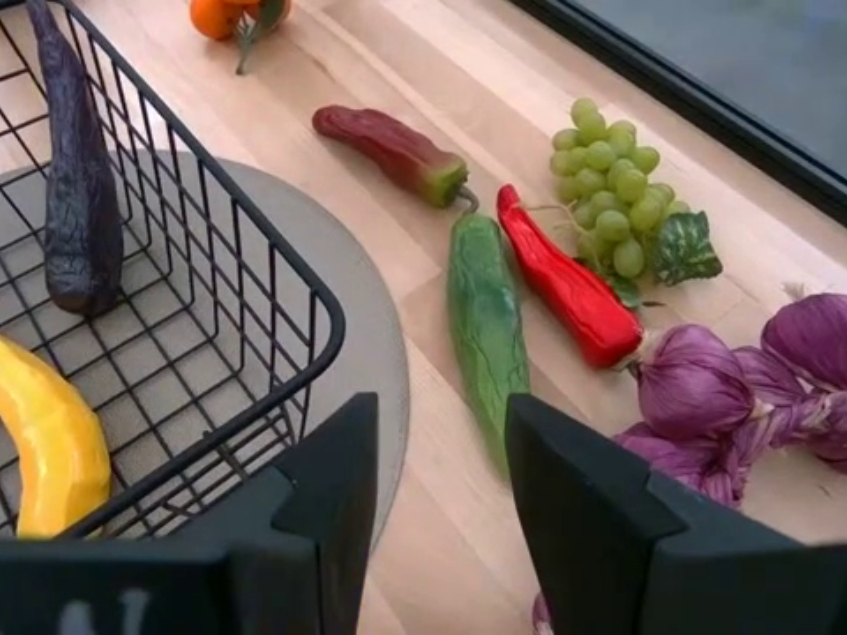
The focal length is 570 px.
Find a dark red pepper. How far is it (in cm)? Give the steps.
Location: (389, 150)
Opposite edges: (379, 166), (405, 124)
Apparent span = √((405 - 379)² + (166 - 124)²) = 49 px
Actual span ≈ 3.3 cm
Distance = focal length × actual span / apparent span = 570 × 3.3 / 49 = 38.4 cm
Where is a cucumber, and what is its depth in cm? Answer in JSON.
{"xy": [487, 336], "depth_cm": 30.2}
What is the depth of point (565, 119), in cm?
43.9
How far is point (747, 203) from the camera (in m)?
0.40
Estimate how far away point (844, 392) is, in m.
0.26
